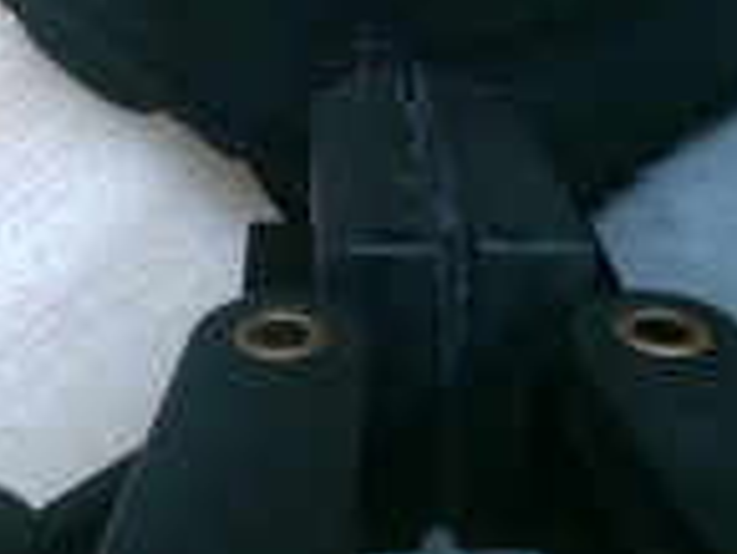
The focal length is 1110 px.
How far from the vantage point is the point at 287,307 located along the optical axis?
0.270ft

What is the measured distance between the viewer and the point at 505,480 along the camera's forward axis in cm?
9.1

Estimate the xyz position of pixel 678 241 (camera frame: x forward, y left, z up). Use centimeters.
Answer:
(13.2, -3.6, 0.4)

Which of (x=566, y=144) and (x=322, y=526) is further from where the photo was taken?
(x=566, y=144)

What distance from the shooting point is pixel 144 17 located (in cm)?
13.6

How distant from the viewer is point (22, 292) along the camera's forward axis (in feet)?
0.48

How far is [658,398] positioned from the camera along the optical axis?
72 millimetres

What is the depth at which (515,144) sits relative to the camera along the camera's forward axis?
0.10 metres

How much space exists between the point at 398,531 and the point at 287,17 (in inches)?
2.70

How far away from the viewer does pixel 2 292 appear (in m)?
0.15

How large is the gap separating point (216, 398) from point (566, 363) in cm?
2.5

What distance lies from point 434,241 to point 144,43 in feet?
0.22

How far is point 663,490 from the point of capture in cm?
6.4

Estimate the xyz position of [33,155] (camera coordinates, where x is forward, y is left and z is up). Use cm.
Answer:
(15.1, 4.7, 1.7)

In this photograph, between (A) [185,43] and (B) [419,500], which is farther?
(A) [185,43]

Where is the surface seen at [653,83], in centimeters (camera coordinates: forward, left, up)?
(13.6, -3.5, 2.4)

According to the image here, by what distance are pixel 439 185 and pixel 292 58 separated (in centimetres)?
4.5

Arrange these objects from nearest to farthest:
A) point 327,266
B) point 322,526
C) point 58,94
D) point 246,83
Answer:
point 322,526
point 327,266
point 246,83
point 58,94

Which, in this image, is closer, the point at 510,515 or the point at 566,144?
the point at 510,515

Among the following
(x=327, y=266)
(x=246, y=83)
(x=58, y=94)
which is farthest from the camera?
(x=58, y=94)

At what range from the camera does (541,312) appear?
3.41 inches

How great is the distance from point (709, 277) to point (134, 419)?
7.3cm

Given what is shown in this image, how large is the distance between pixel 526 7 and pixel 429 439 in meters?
0.07
